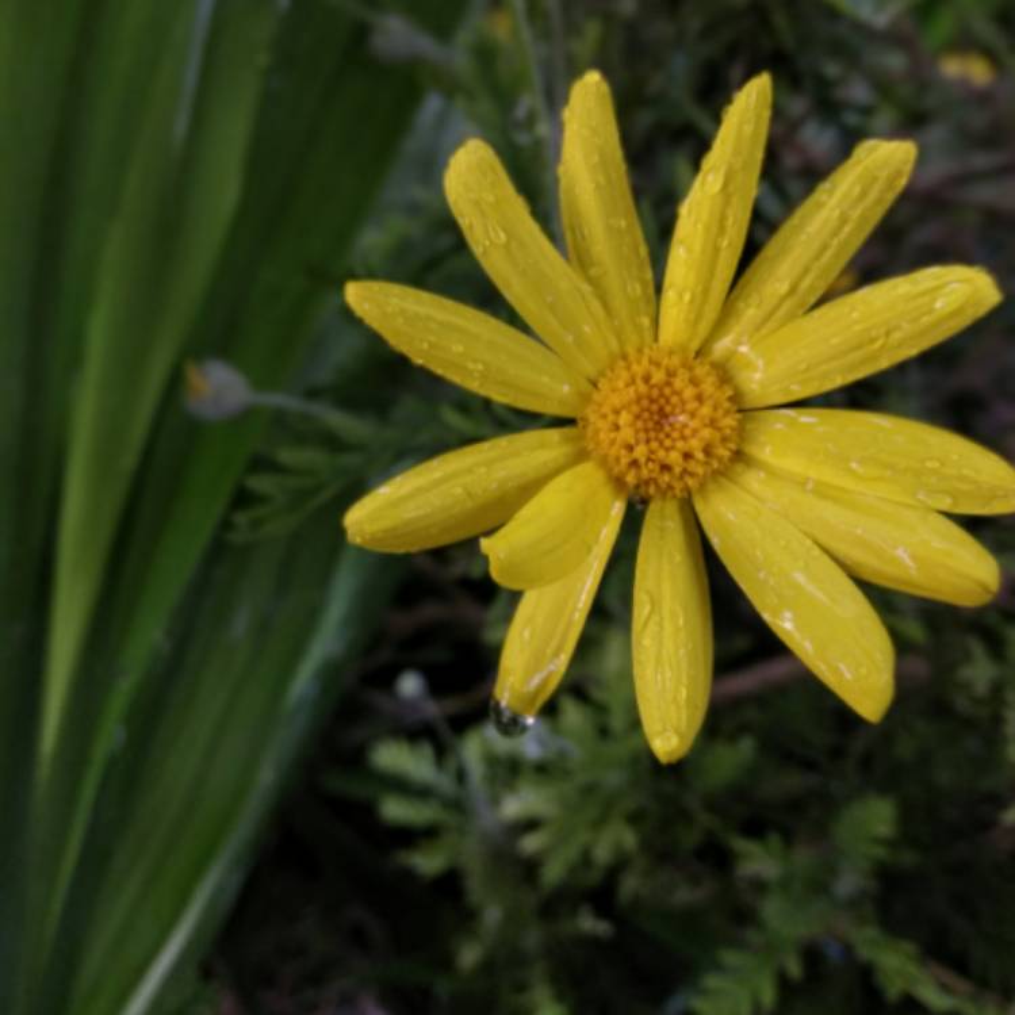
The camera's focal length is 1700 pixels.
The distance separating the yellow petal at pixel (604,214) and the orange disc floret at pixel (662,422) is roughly 2 centimetres.
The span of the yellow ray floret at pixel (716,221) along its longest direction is 2 centimetres.
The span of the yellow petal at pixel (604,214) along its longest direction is 2 centimetres.
